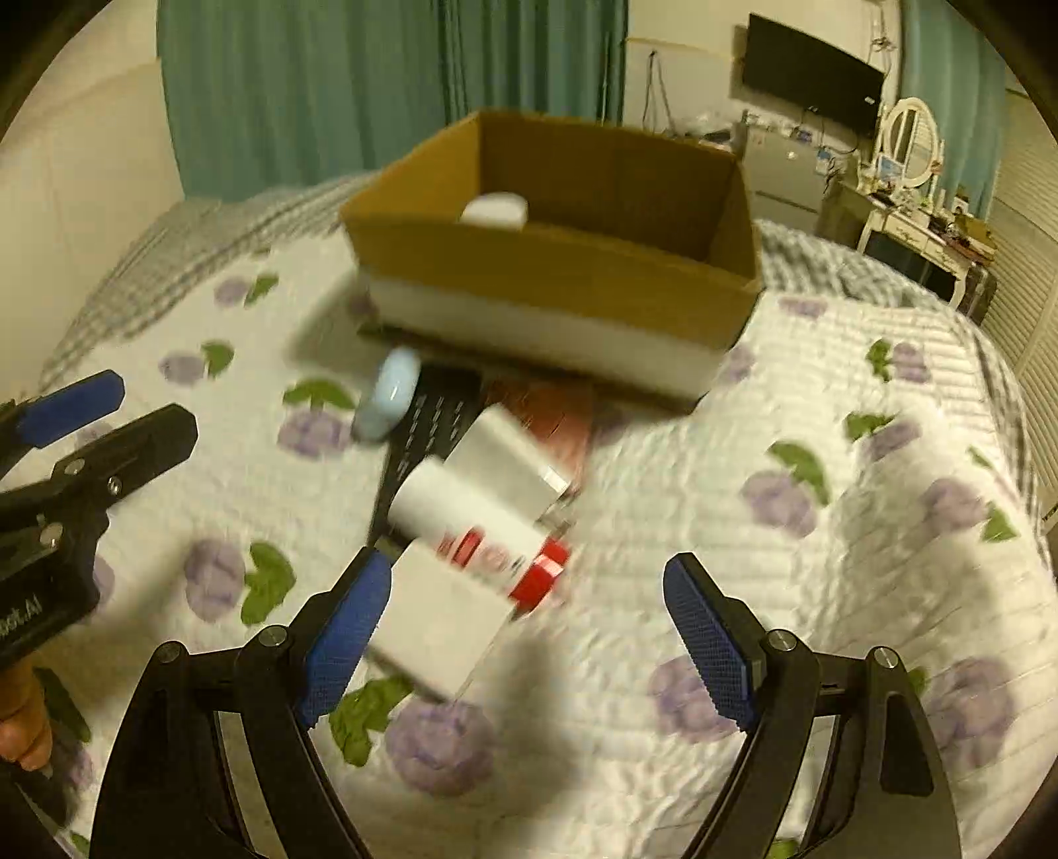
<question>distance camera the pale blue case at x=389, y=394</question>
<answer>About 20.0 cm</answer>
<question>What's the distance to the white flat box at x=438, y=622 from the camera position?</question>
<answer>About 13.9 cm</answer>
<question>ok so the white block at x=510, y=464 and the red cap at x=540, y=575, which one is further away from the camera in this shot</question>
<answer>The white block</answer>
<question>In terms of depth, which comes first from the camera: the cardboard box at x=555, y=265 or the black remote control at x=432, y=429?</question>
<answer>The cardboard box</answer>
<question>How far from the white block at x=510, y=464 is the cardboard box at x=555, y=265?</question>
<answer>About 8.8 cm</answer>
